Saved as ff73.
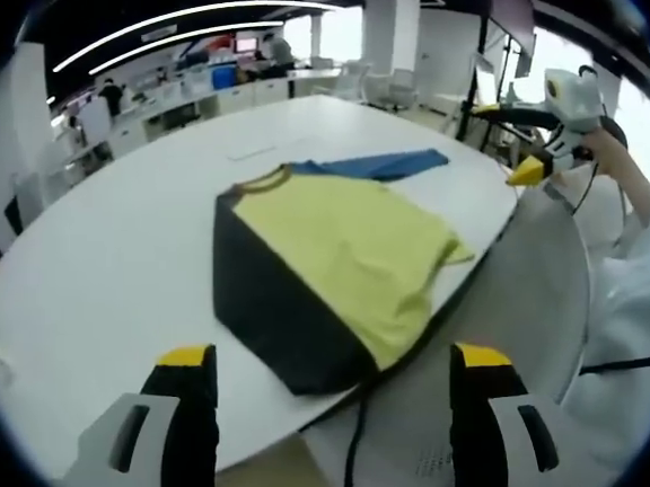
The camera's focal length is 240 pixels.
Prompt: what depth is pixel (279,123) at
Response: Relative to the camera, pixel (279,123) sits at a depth of 0.798 m.

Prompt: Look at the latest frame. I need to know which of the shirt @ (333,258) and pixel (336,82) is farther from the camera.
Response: Of the shirt @ (333,258) and pixel (336,82), the more distant from the viewpoint is pixel (336,82).

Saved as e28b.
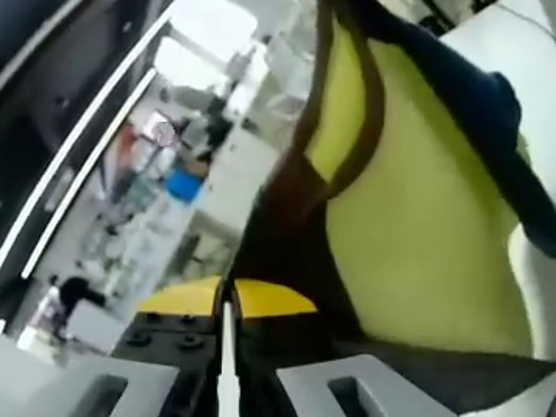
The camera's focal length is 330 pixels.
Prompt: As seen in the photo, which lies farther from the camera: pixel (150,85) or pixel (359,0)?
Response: Of pixel (150,85) and pixel (359,0), the more distant from the viewpoint is pixel (150,85).

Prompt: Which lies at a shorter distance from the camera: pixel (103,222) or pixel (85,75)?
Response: In the comparison between pixel (103,222) and pixel (85,75), the closer to the camera is pixel (85,75).

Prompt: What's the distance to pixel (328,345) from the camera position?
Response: The depth of pixel (328,345) is 0.079 m.

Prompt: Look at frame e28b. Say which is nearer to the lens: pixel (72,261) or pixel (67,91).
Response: Of pixel (72,261) and pixel (67,91), the shallower in depth is pixel (67,91).

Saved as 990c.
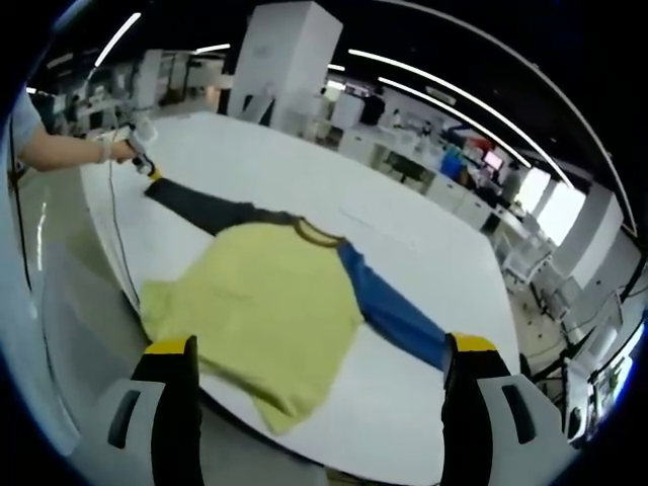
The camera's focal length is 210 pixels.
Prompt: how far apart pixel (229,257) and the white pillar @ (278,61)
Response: In the real scene, pixel (229,257) and the white pillar @ (278,61) are separated by 2.961 m, point to point.

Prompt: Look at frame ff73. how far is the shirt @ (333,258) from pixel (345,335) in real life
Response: The distance from pixel (345,335) to the shirt @ (333,258) is 0.123 m.

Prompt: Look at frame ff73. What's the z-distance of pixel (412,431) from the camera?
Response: Measured from the camera, pixel (412,431) is 0.173 m away.

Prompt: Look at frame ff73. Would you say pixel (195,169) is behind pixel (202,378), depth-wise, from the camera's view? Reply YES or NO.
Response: YES

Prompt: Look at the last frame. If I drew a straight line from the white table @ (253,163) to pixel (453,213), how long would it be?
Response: Measured point to point, the white table @ (253,163) and pixel (453,213) are 2.215 m apart.

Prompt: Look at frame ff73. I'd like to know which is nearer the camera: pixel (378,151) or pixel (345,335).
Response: Measured from the camera, the closer of pixel (378,151) and pixel (345,335) is pixel (345,335).

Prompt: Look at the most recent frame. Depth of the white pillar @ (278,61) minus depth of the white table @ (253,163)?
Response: Along the optical axis, the white pillar @ (278,61) is offset behind the white table @ (253,163) by 1.279 m.

